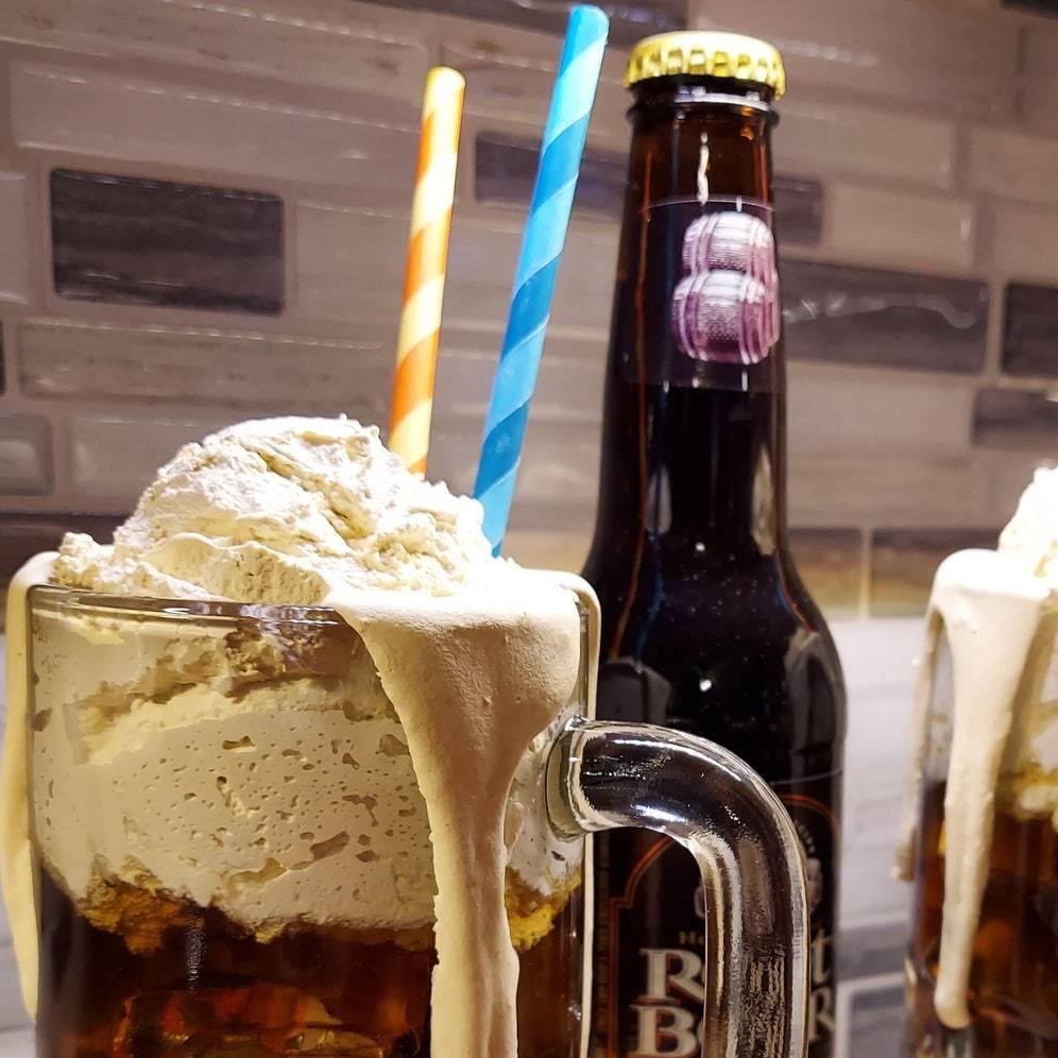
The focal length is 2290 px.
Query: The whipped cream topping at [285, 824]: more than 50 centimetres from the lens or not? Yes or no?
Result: No
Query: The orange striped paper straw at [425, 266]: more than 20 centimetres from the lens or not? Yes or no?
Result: Yes
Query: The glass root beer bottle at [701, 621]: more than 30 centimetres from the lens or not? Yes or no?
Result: Yes
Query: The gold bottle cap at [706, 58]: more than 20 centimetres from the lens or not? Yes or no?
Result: Yes
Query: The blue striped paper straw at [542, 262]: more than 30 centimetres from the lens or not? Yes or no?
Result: Yes
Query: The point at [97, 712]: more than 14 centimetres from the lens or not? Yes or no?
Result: Yes
